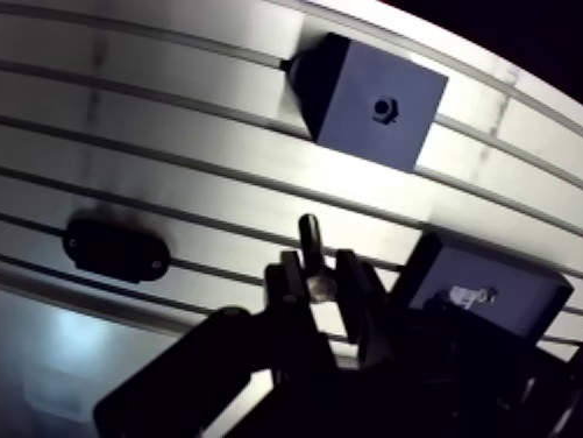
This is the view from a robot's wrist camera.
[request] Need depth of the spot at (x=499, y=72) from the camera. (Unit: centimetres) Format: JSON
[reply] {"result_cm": 35.0}
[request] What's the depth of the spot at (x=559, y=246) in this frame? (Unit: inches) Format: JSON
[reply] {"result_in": 17.6}
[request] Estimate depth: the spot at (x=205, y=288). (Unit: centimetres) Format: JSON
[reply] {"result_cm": 42.6}
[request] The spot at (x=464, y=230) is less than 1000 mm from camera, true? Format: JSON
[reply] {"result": true}
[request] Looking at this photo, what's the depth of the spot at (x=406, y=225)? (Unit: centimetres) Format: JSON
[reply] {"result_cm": 41.5}
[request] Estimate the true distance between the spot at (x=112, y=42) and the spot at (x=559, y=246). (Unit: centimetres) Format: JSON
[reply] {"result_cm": 49.7}
